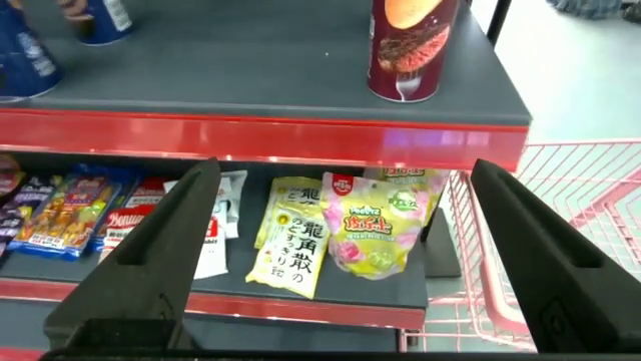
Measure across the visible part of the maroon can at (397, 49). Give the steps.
Physical span ≈ 5.8 cm
Opposite edges: (371, 48), (444, 51)
Span in pixels = √((444 − 371)² + (51 − 48)²) = 73 px
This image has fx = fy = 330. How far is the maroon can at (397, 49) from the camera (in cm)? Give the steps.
Depth = focal length × physical span ÷ span in pixels = 330 × 5.8 ÷ 73 = 26.2 cm
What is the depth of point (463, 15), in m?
0.400
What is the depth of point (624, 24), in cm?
237.9
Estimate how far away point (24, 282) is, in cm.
63.9
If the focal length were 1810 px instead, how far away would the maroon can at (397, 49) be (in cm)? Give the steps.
Depth = focal length × physical span ÷ span in pixels = 1810 × 5.8 ÷ 73 = 143.8 cm
